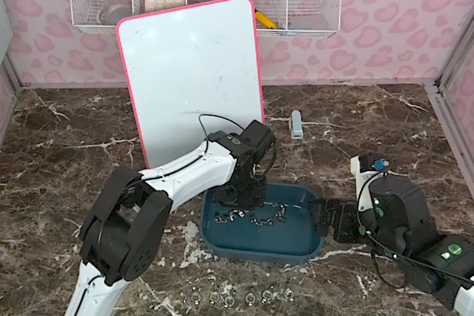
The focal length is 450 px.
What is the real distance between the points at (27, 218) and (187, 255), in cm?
36.3
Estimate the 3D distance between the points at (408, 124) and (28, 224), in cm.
94.4
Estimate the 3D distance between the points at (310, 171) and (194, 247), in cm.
32.7
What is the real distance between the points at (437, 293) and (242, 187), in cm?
37.1
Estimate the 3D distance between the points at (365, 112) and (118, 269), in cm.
82.7
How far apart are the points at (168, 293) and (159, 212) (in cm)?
38.7
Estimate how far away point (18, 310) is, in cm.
85.4
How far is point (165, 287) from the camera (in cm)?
88.1
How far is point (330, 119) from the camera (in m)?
1.16
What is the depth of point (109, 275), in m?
0.58
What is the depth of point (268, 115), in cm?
116.1
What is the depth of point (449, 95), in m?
1.27
